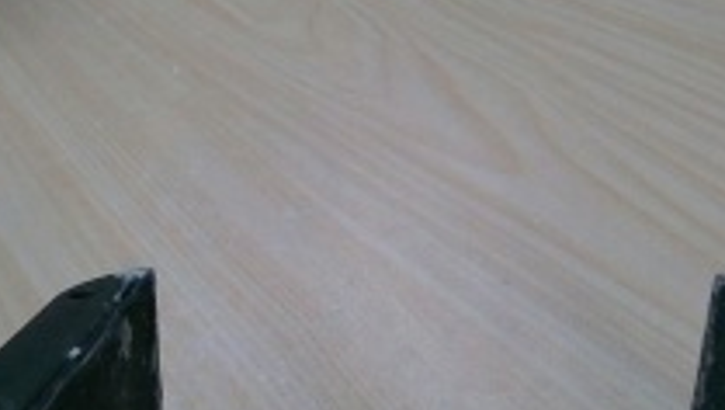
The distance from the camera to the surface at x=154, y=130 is 26.2 centimeters.
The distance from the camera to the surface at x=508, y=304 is 19.7 centimeters.
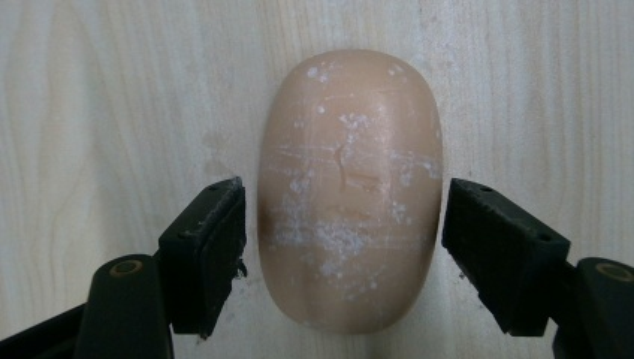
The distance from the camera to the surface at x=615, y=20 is 11.2 centimeters.
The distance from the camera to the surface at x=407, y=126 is 9.4 centimeters.
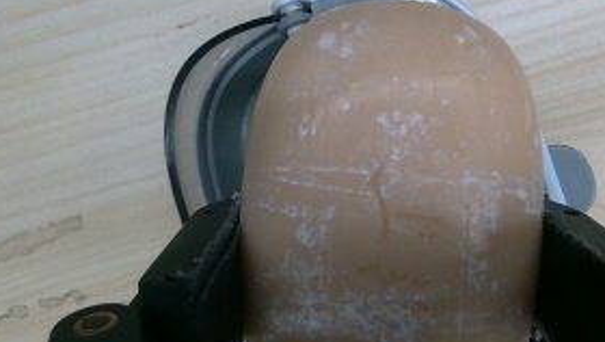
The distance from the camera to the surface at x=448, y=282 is 7.3 centimeters.
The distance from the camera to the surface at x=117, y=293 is 17.4 centimeters.
